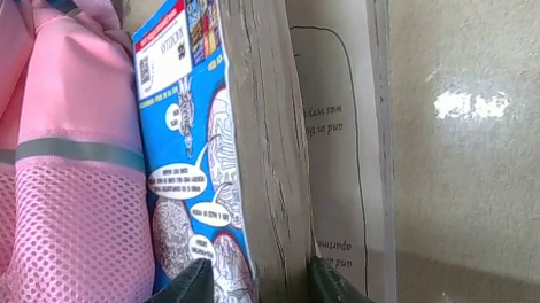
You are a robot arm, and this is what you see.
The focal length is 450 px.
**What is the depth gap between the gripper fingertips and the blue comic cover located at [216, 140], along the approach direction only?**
The blue comic cover located at [216, 140]: 32 mm.

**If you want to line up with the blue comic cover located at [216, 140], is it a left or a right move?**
I'm going with left.

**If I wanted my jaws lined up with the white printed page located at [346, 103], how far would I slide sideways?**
Roughly 32 mm to the right for the white printed page located at [346, 103].

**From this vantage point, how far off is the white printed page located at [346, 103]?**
I'd estimate 167 mm.

